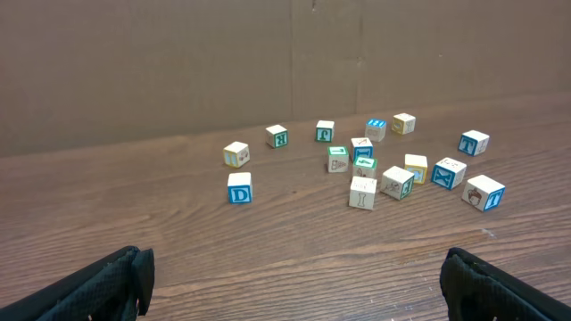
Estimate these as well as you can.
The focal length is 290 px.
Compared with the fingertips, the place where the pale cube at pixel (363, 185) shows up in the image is higher.
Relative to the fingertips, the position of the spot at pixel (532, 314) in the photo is lower.
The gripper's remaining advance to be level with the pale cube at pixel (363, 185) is 24.8 cm.
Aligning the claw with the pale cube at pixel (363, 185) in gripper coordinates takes 9.8 cm to the right and 11.8 cm down.
